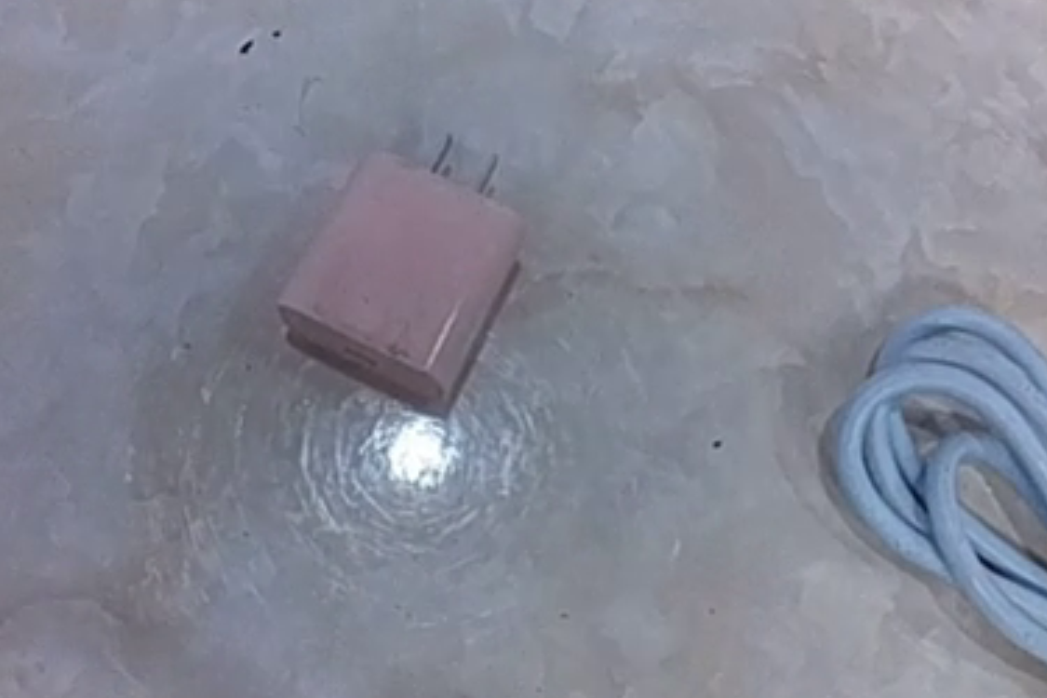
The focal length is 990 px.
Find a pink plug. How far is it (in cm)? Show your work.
Position in the image: (403, 280)
Opposite edges: (354, 374), (453, 177)
Apparent size = sqrt((453 - 354)^2 + (374 - 177)^2) = 220 px
Actual size ≈ 5.0 cm
Distance from the camera = focal length * actual size / apparent size = 990 * 5.0 / 220 = 22.5 cm
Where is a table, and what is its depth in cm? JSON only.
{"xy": [12, 43], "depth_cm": 24.0}
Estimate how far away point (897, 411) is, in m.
0.233
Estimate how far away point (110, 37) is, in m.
0.244
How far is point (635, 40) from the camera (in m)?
0.266
